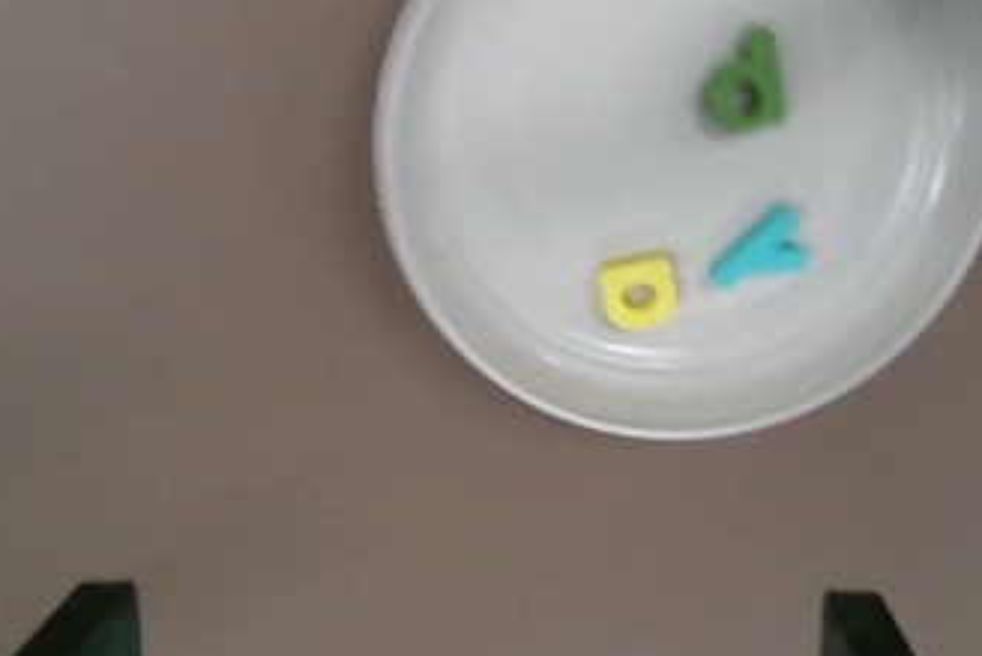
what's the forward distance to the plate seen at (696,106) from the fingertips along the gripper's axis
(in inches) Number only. 8.6
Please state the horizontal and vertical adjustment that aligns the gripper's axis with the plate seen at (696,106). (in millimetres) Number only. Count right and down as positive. 54, -63
